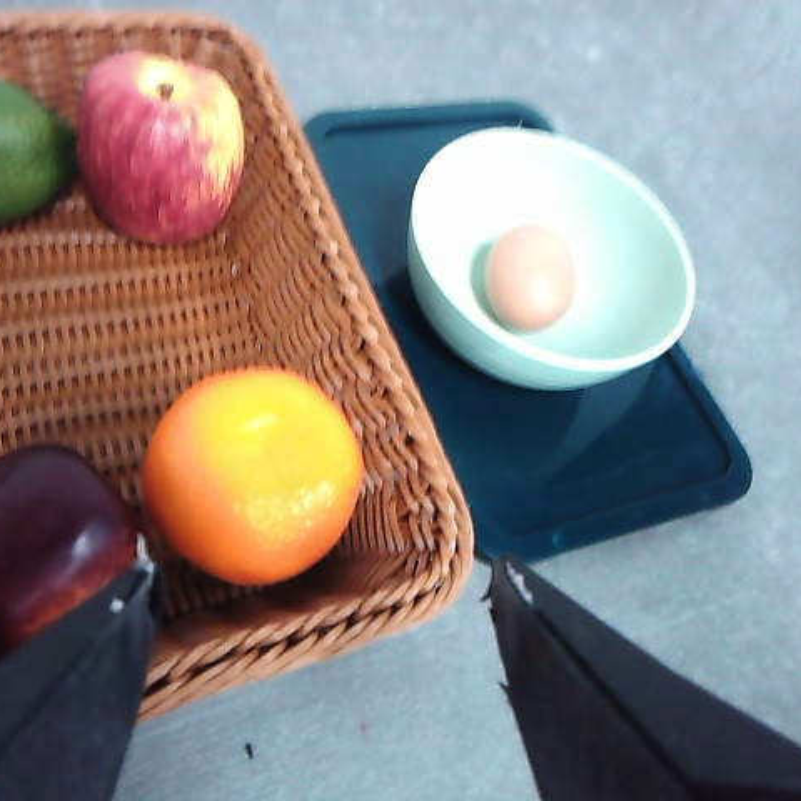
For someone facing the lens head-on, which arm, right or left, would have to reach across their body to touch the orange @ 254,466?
Left

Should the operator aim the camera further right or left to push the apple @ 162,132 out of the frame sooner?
Right

